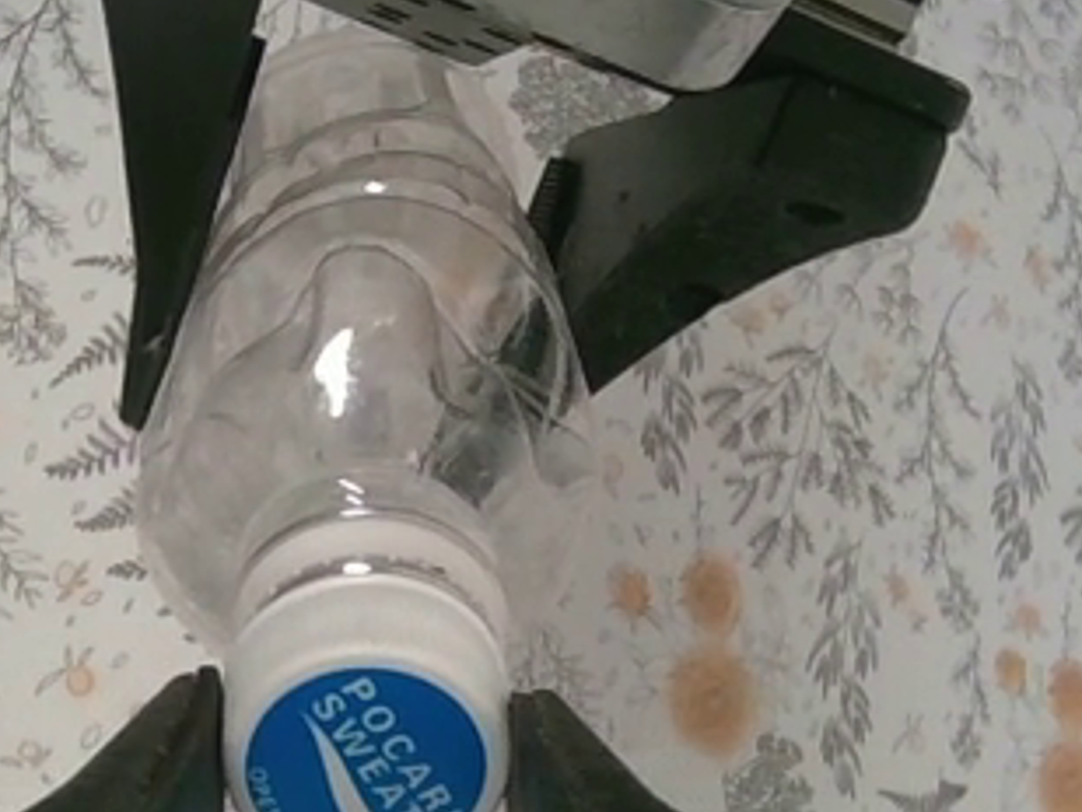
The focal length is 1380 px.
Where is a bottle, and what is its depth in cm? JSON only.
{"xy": [362, 449], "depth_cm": 16.5}
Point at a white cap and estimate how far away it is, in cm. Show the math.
Location: (369, 666)
Edge pixels: (229, 696), (505, 696)
Apparent span = 505 - 229 = 276 px
Actual span ≈ 2.8 cm
Distance = focal length * actual span / apparent span = 1380 * 2.8 / 276 = 14.0 cm
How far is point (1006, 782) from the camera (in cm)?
58.9
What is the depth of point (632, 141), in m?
0.210
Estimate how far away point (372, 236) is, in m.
0.180
